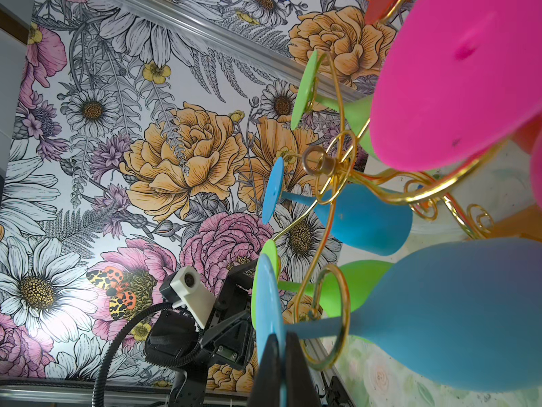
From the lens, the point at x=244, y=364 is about 11.5 in away.
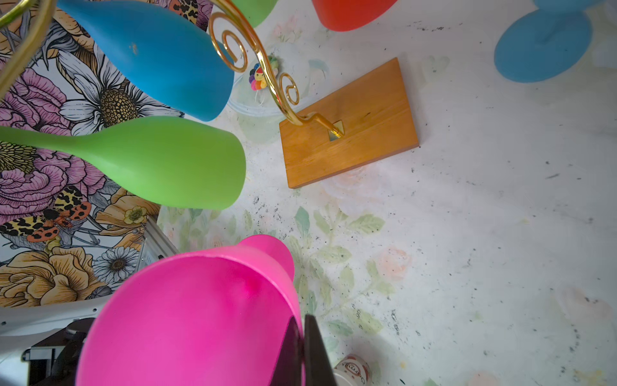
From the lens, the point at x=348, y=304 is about 13.5 in away.
